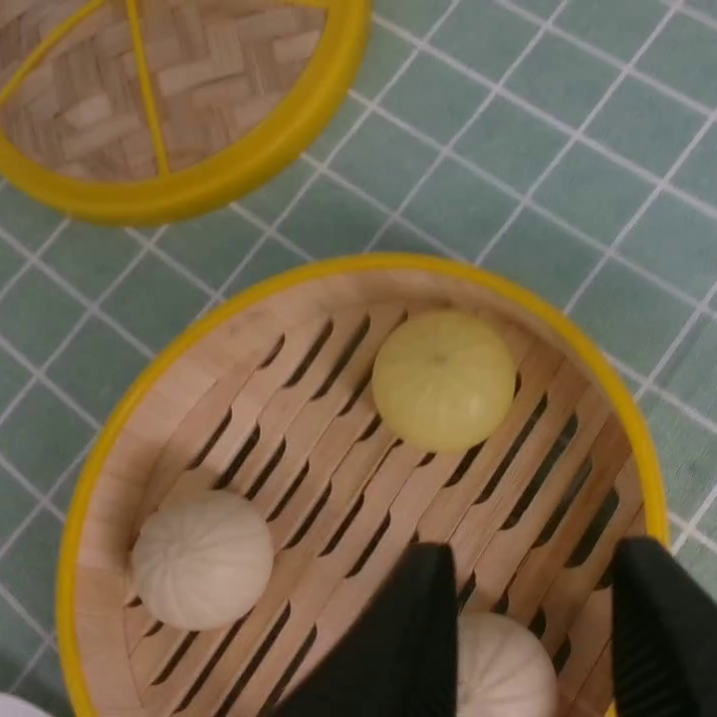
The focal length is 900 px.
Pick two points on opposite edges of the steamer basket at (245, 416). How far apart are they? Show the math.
Physical size ~ 21.9 cm
Edge pixels: (77, 486), (660, 484)
Size in pixels = sqrt((660 - 77)**2 + (486 - 484)**2) = 583 px
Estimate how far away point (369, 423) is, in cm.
37.9
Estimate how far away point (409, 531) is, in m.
0.358
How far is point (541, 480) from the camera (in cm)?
35.9
